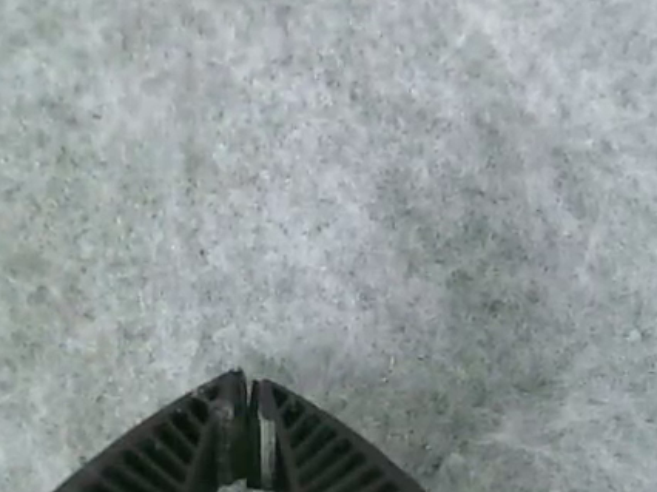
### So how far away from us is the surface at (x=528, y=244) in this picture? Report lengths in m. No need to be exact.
Looks like 0.18 metres.

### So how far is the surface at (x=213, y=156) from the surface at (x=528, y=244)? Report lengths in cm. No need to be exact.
roughly 8 centimetres

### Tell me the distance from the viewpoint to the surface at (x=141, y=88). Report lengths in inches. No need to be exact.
It's 6 inches away.

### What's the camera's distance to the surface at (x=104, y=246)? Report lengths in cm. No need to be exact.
Depth: 14 centimetres.

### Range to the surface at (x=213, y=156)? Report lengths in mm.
Approximately 154 millimetres.

